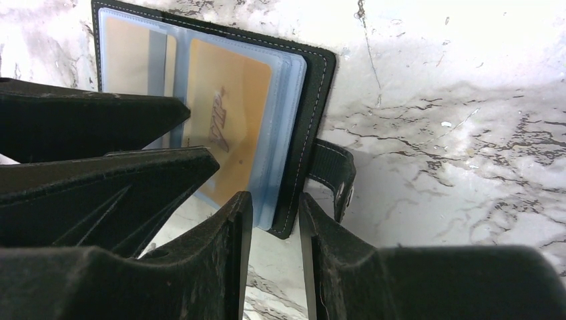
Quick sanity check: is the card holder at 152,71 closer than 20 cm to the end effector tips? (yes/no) yes
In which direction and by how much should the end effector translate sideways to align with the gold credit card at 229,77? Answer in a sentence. The arm's lateral step to align the jaws with the gold credit card at 229,77 is 2.2 cm left.
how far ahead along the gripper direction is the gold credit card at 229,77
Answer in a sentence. The remaining forward travel before the fingers are even with the gold credit card at 229,77 is 4.3 cm.
